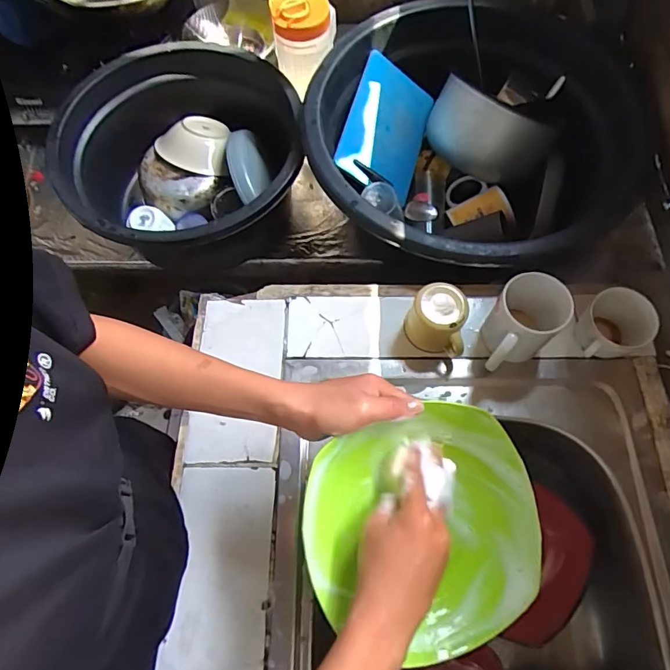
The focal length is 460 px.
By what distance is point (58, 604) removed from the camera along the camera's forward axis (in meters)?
0.273

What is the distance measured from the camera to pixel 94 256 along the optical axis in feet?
2.966

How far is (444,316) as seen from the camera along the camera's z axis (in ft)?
1.843

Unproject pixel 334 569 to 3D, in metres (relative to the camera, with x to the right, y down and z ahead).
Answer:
(0.000, 0.209, 0.409)

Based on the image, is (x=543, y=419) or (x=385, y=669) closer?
(x=385, y=669)

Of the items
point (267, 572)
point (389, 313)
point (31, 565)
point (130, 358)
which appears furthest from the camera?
point (389, 313)

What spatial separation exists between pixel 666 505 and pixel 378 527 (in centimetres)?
38.8

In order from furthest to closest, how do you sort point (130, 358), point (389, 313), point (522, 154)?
point (522, 154) > point (389, 313) > point (130, 358)

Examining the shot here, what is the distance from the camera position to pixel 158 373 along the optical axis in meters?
0.413

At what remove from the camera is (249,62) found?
822mm

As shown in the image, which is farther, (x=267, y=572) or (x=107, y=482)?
(x=267, y=572)

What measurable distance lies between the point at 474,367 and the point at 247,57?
0.675 m

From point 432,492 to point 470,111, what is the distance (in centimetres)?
60.7

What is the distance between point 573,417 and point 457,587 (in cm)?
27.5

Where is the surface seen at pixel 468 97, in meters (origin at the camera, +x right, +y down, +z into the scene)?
(0.210, -0.373, 0.720)

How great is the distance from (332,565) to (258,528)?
6.23 inches

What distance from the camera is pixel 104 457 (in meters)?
0.336

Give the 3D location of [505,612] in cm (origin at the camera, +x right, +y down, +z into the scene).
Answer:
(15.3, 24.7, 40.9)

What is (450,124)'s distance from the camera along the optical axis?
2.508 feet

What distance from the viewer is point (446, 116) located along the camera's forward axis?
76.3 cm

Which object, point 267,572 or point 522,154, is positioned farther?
point 522,154

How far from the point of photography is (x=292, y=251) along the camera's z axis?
0.889 m

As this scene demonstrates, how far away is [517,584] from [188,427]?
1.348 ft
